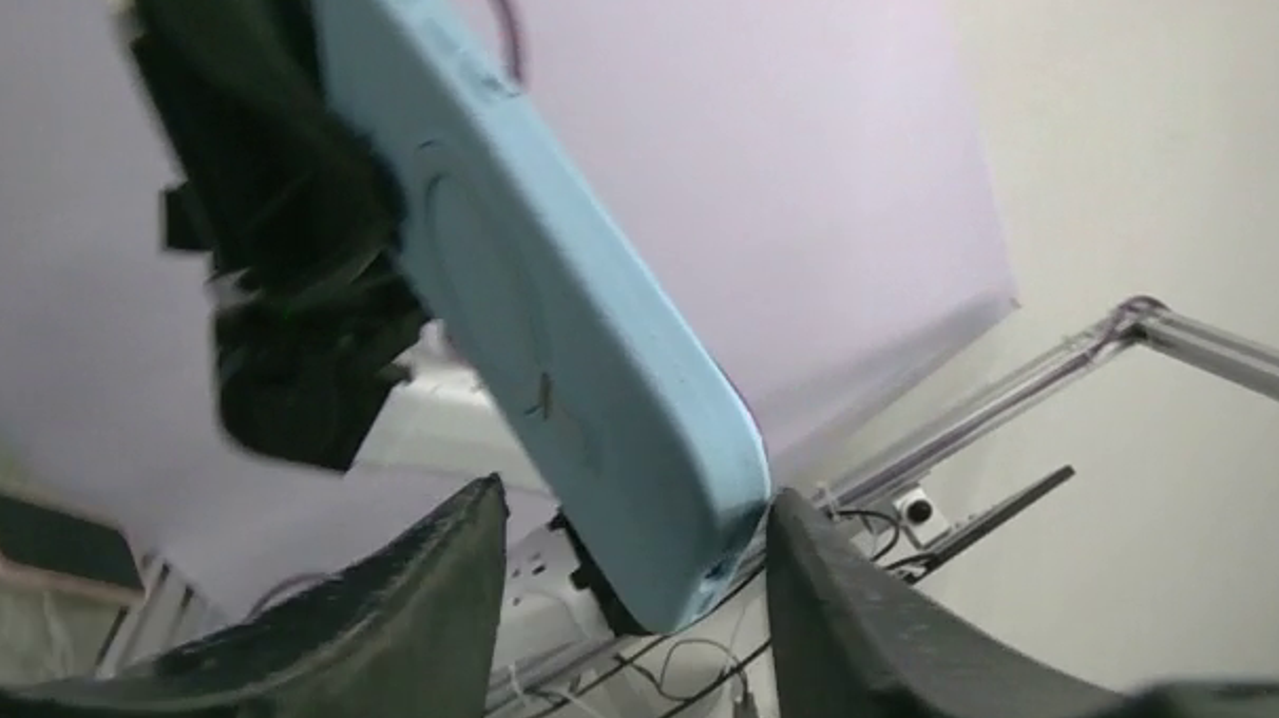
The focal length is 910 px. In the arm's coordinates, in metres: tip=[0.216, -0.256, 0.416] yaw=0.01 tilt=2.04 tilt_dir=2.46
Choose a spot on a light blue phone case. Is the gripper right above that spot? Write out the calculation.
Light blue phone case: pixel (621, 406)
Spot straight below the gripper: (635, 499)
Gap right in the picture ≈ -0.013 m
Gap up in the picture ≈ -0.010 m (measured parallel to the ground, though from here the point appears above the landing spot)
Picture right, in the arm's axes = (cos(yaw), sin(yaw)) = (cos(0.01), sin(0.01)) = (1.000, 0.010)
Picture up, in the arm's axes = (-sin(yaw), cos(yaw)) = (-0.010, 1.000)
Move = gap right * picture right + gap up * picture up = -0.013 * (1.000, 0.010) + (-0.010) * (-0.010, 1.000) = (-0.013, -0.010) m
Goal = tip + move = (0.216, -0.256) + (-0.013, -0.010) = (0.203, -0.266) m
Length of the move = sqrt((-0.013)^2 + (-0.010)^2) = 0.016 m
Lined up (within 0.02 m)? 0.016 < 0.02, so yes
